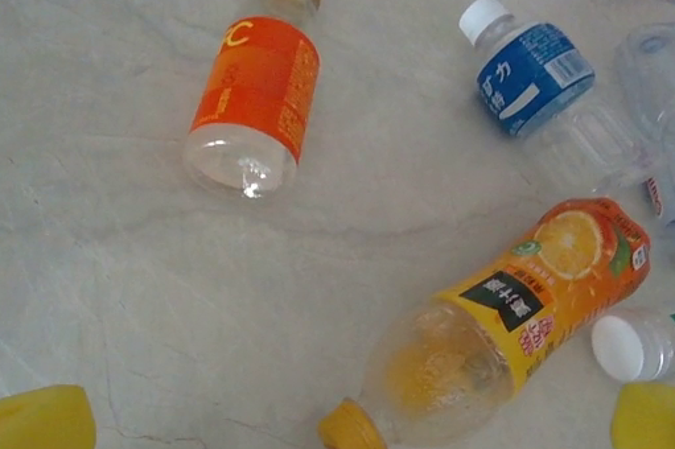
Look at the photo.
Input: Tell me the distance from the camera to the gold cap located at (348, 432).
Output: 21.9 centimetres
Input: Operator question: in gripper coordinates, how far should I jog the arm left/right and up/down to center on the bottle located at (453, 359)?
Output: 4.6 centimetres to the right and 8.3 centimetres down
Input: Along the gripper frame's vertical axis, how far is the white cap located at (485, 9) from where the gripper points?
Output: 4.5 centimetres up
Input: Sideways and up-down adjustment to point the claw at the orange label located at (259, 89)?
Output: 4.4 centimetres to the left and 1.7 centimetres up
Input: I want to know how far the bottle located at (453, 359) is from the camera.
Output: 22.6 centimetres
